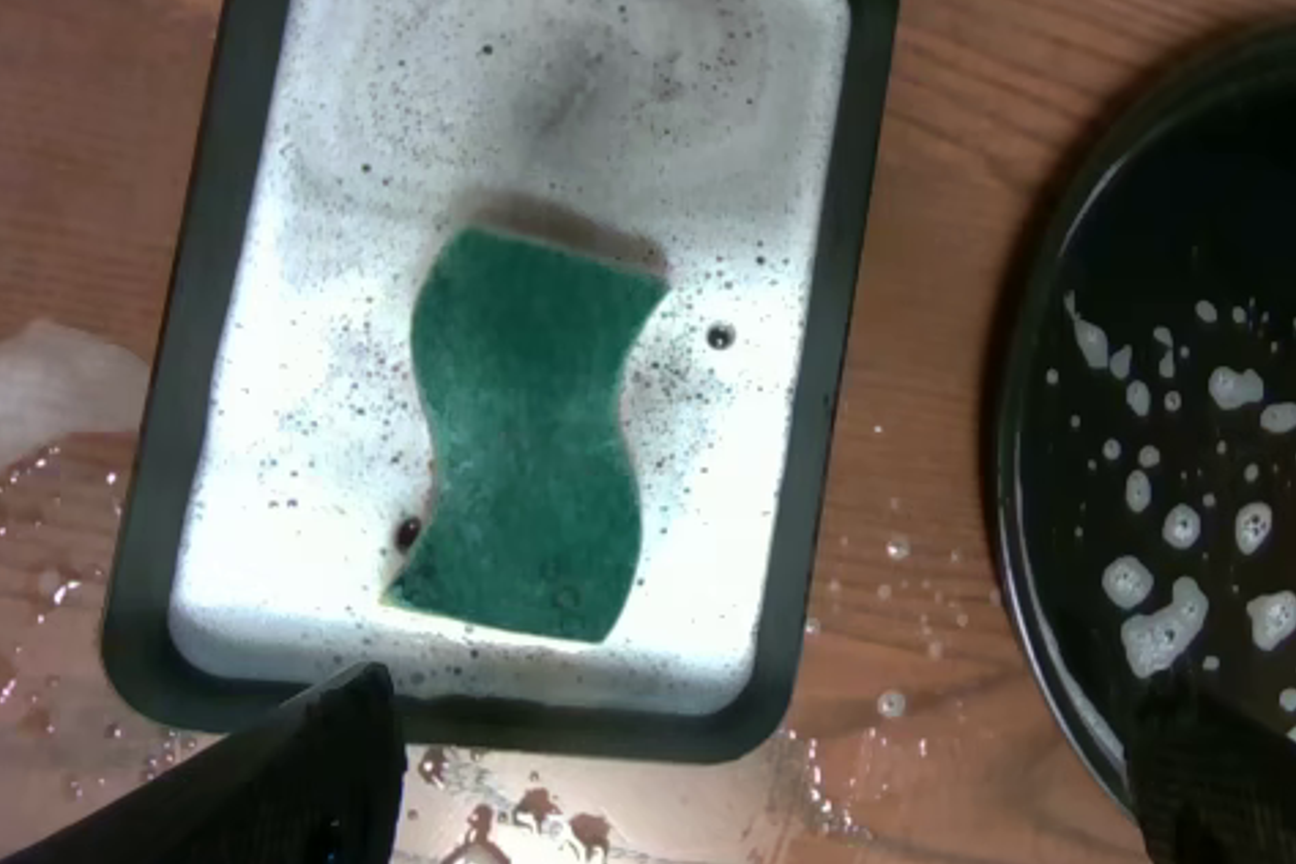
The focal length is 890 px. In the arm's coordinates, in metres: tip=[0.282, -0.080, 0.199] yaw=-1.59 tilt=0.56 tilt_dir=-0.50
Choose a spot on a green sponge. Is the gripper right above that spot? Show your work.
Green sponge: at (529, 441)
Where the gripper would land: (595, 535)
Gap right in the picture ≈ -0.020 m
Gap up in the picture ≈ 0.028 m
Picture right, in the arm's axes = (cos(yaw), sin(yaw)) = (cos(-1.59), sin(-1.59)) = (-0.019, -1.000)
Picture up, in the arm's axes = (-sin(yaw), cos(yaw)) = (1.000, -0.019)
Move = gap right × picture right + gap up × picture up = -0.020 × (-0.019, -1.000) + 0.028 × (1.000, -0.019) = (0.028, 0.019) m
Goal = tip + move = (0.282, -0.080) + (0.028, 0.019) = (0.310, -0.061) m
Distance to move = √(0.028² + 0.019²) = 0.034 m
Lined up (within 0.02 m)? 0.034 ≥ 0.02, so no
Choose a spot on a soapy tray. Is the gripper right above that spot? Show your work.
Soapy tray: at (244, 318)
Where the gripper would land: (595, 535)
Gap right in the picture ≈ -0.100 m
Gap up in the picture ≈ 0.063 m
Picture right, in the arm's axes = (cos(yaw), sin(yaw)) = (cos(-1.59), sin(-1.59)) = (-0.019, -1.000)
Picture up, in the arm's axes = (-sin(yaw), cos(yaw)) = (1.000, -0.019)
Move = gap right × picture right + gap up × picture up = -0.100 × (-0.019, -1.000) + 0.063 × (1.000, -0.019) = (0.065, 0.099) m
Goal = tip + move = (0.282, -0.080) + (0.065, 0.099) = (0.347, 0.019) m
Distance to move = √(0.065² + 0.099²) = 0.118 m
Lined up (within 0.02 m)? 0.118 ≥ 0.02, so no
